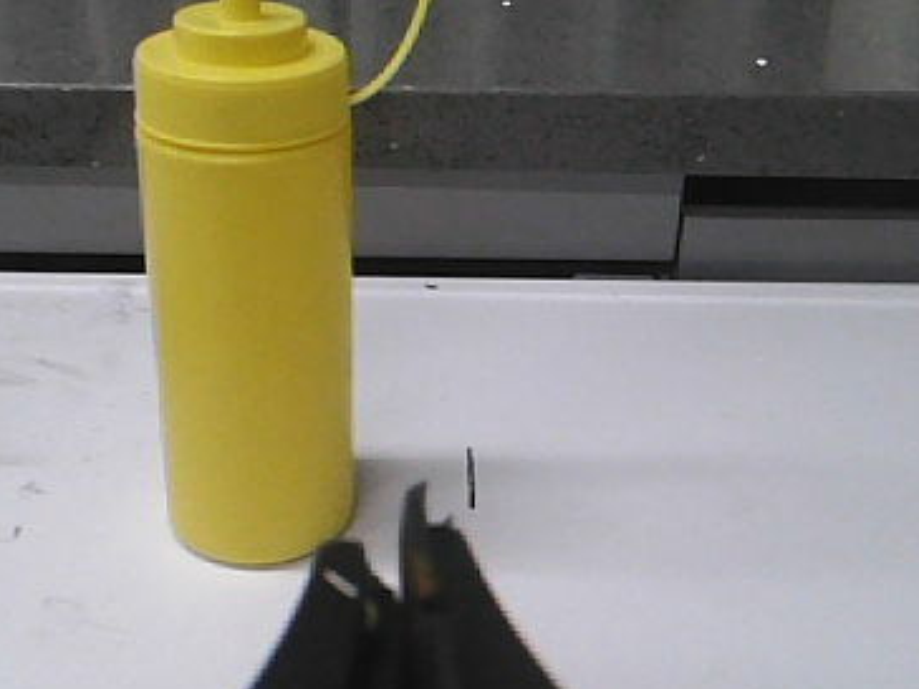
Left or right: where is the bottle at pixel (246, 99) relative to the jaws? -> From what I can see, left.
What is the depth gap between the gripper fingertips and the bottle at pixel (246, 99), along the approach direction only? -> Approx. 0.227 m.
